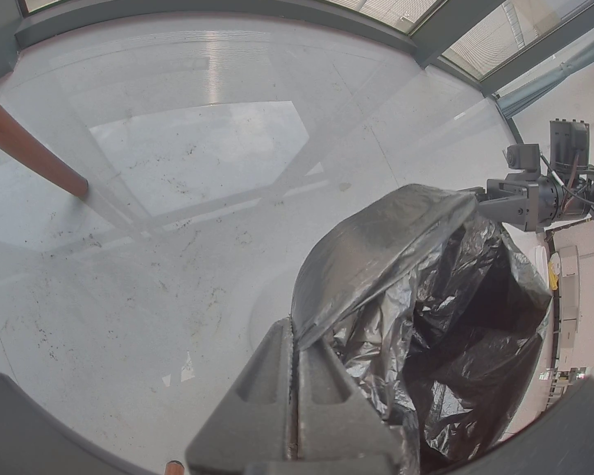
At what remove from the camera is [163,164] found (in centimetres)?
26.2

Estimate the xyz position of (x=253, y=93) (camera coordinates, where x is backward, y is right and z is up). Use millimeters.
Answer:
(-340, -80, 267)

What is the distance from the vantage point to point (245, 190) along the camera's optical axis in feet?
1.016

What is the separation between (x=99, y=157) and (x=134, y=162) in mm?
60

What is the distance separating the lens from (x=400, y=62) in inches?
25.21

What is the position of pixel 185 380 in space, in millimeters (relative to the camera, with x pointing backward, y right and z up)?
(-235, -143, -192)

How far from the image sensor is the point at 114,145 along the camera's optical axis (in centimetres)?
23.3

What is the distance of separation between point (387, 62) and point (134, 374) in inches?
41.08

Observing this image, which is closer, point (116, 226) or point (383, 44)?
point (116, 226)

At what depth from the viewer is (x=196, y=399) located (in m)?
0.235

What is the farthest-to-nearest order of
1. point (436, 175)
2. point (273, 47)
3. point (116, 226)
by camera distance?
point (436, 175) → point (273, 47) → point (116, 226)

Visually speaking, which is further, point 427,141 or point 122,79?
point 427,141

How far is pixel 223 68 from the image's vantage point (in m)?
0.321

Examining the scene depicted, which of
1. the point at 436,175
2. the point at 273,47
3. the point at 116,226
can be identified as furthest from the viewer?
the point at 436,175

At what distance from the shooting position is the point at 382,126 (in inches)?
18.89

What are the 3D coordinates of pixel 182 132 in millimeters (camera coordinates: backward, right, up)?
(-279, -176, 159)

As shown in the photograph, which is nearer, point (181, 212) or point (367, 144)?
point (181, 212)

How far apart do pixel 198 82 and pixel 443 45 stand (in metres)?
1.057

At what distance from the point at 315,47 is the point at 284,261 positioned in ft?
1.833

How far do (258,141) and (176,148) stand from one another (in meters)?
0.132

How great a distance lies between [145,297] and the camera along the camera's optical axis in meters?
0.233

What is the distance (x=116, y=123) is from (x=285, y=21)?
1.749 ft

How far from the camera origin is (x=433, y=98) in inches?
27.21
